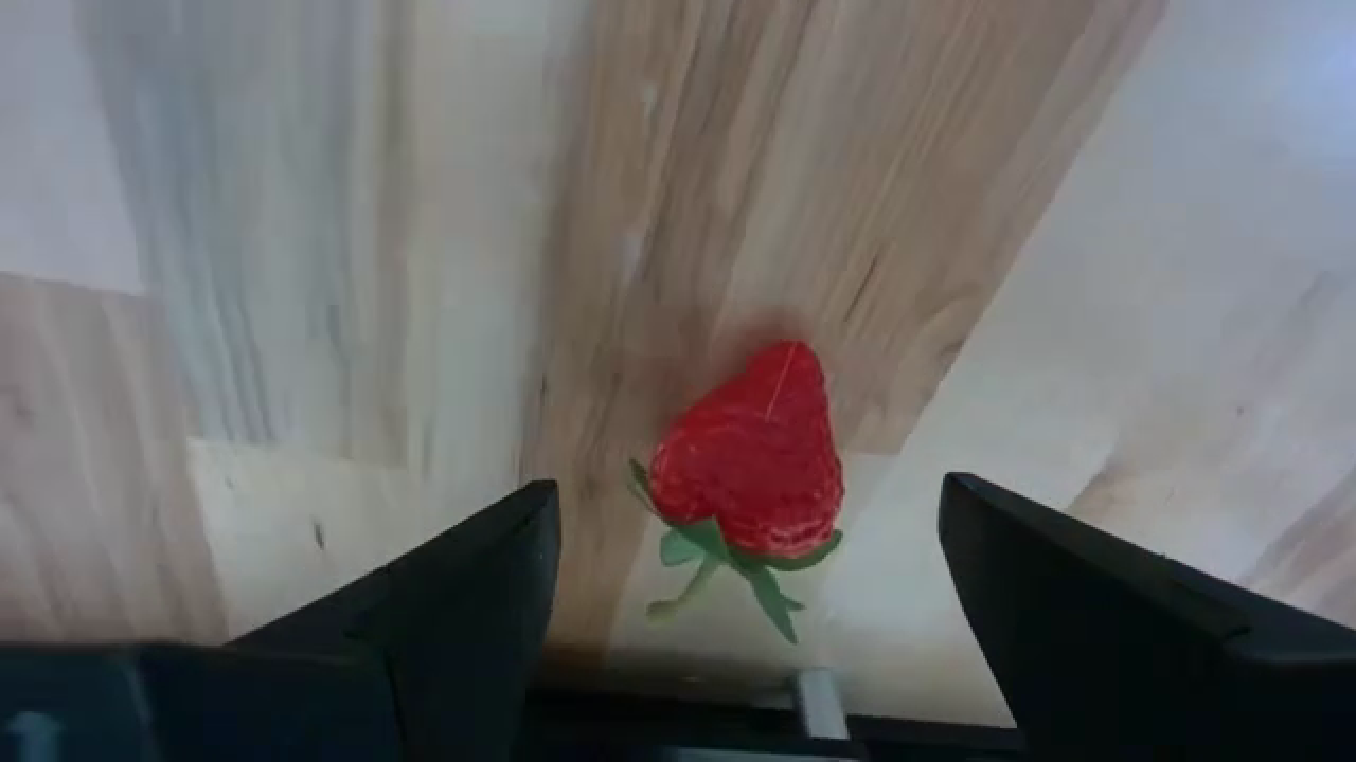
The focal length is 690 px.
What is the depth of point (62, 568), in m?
0.144
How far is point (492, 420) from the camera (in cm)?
12.5
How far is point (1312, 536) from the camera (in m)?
0.160
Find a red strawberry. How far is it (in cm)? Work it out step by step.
Pixel: (746, 468)
Opposite edges: (649, 475), (830, 441)
Apparent size = √((830 - 649)² + (475 - 441)²) = 184 px
Actual size ≈ 2.9 cm
Depth = focal length × actual size / apparent size = 690 × 2.9 / 184 = 10.9 cm
